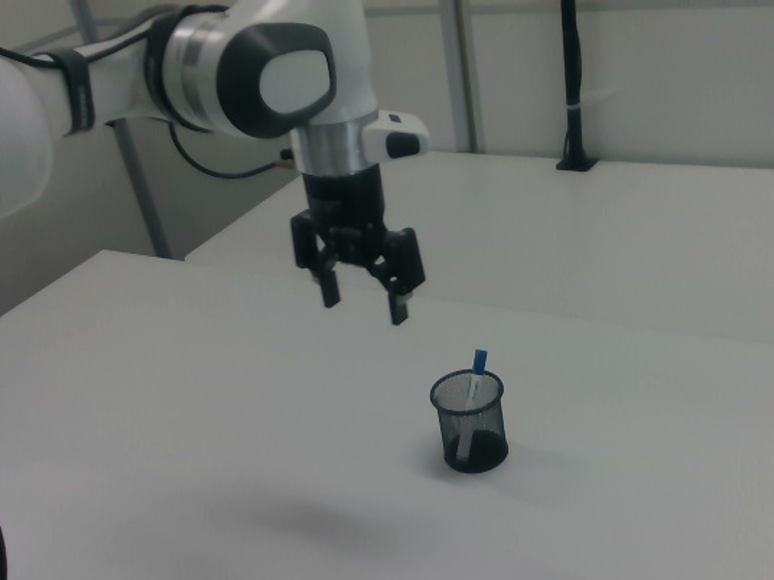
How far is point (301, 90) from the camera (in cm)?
71.2
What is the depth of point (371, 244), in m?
0.857
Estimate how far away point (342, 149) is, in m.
0.791
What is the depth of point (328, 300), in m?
0.940
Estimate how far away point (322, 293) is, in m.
0.935
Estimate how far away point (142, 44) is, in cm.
73.3
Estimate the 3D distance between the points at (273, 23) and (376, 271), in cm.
25.7
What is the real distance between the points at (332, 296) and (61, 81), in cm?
35.2
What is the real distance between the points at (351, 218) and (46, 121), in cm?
30.6
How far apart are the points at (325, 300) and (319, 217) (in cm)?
12.4
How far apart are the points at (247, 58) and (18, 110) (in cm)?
18.6
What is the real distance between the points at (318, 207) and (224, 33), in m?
0.193
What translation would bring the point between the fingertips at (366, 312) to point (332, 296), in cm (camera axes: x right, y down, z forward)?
-3.7, -1.8, 1.6
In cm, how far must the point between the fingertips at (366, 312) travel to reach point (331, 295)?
4.5
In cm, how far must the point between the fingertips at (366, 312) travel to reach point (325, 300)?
4.7
